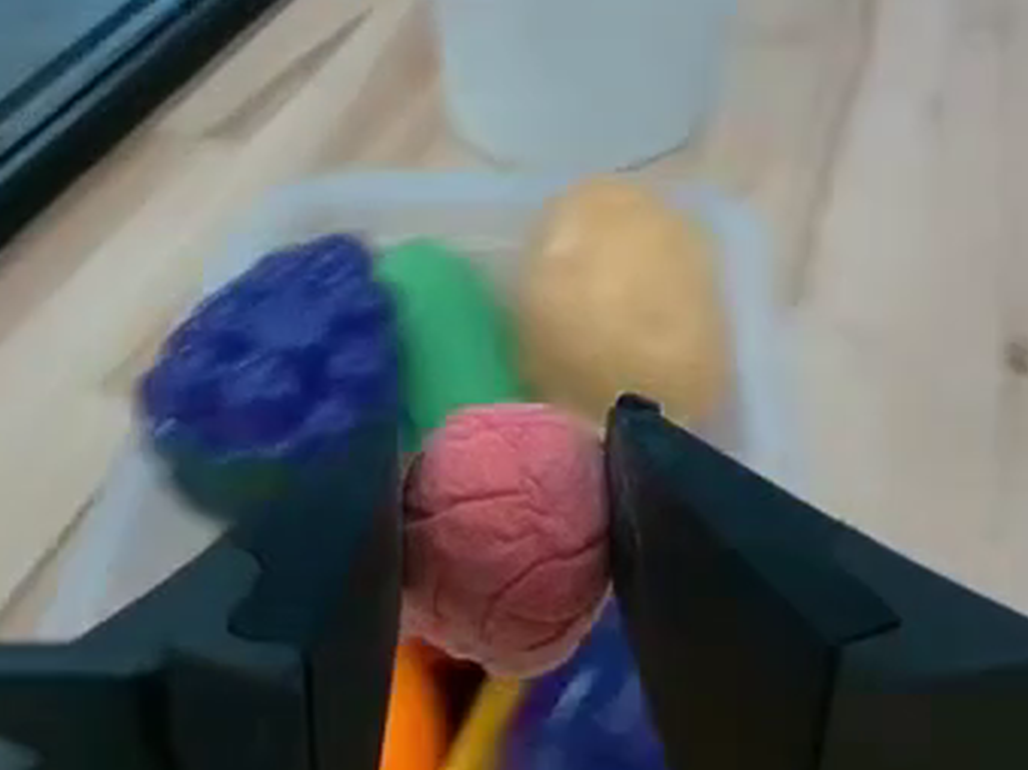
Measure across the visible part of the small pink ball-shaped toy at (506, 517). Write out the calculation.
Actual size ≈ 2.8 cm
Endpoints: (506, 404), (506, 674)
Size in pixels = 674 − 404 = 270 px
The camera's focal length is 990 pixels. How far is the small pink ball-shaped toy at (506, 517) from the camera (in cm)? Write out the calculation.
Distance = focal length × actual size / size in pixels = 990 × 2.8 / 270 = 10.3 cm
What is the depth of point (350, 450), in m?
0.094
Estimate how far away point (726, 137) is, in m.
0.331
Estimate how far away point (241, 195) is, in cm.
33.6
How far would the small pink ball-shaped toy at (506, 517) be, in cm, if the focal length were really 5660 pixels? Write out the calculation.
Distance = focal length × actual size / size in pixels = 5660 × 2.8 / 270 = 58.7 cm
